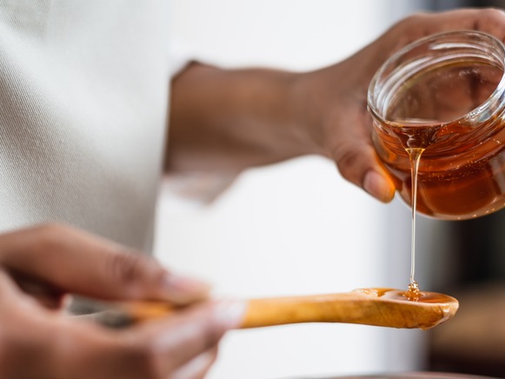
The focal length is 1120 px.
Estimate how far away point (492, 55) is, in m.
0.491
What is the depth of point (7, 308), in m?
0.360
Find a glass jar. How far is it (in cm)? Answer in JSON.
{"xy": [458, 125], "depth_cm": 46.4}
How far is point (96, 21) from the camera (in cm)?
54.2
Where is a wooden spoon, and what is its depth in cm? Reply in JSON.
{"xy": [326, 309], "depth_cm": 42.2}
